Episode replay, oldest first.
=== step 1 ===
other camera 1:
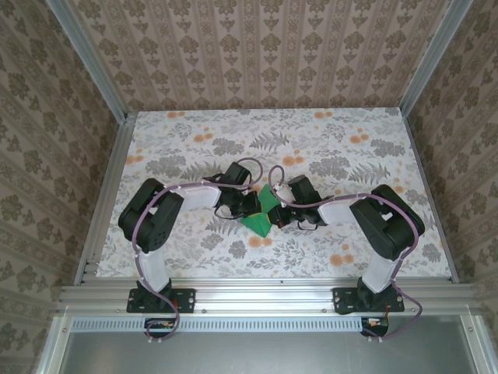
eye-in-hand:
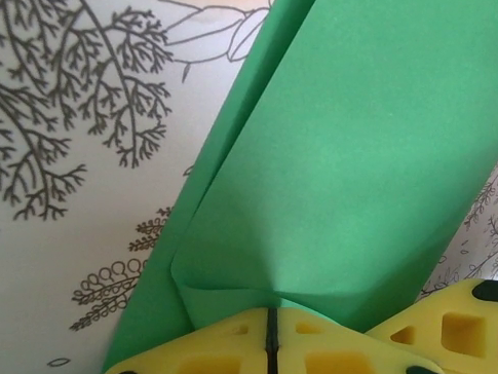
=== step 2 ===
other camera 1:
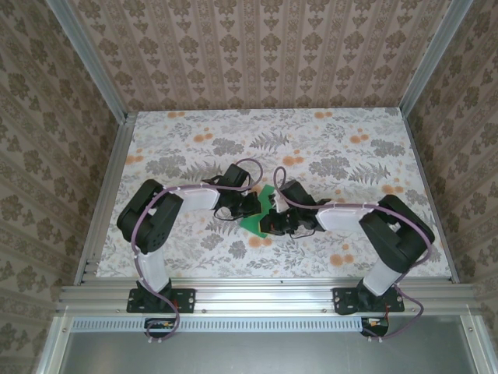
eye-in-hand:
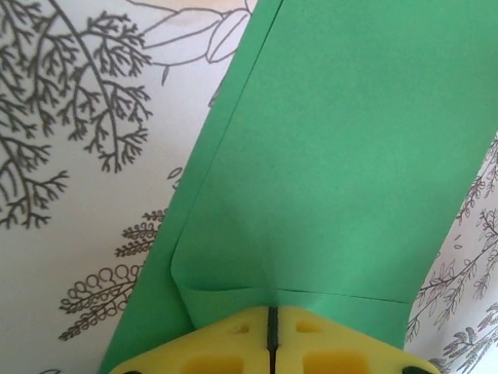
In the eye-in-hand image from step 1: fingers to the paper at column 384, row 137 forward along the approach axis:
2.1 cm
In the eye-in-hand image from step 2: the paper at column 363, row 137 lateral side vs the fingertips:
Right
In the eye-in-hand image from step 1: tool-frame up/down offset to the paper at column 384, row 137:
3.9 cm up
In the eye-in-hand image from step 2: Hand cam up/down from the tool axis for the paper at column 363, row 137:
Up
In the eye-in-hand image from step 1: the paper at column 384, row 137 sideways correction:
2.7 cm to the right
